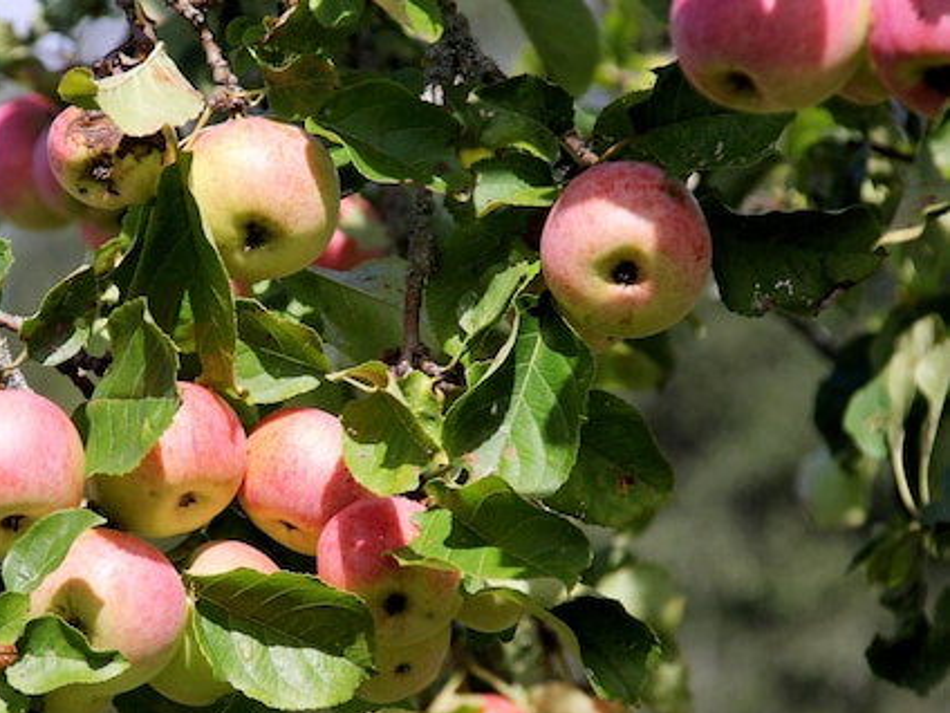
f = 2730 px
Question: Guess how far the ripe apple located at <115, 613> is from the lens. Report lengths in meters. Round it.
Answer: 1.02 meters

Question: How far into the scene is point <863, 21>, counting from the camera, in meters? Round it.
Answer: 1.07 meters

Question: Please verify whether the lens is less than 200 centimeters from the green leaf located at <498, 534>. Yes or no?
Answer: Yes

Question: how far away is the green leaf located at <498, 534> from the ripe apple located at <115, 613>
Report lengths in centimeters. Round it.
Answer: 15 centimeters

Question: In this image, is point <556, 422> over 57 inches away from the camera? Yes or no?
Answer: No

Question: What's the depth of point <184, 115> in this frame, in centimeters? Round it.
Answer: 109 centimeters

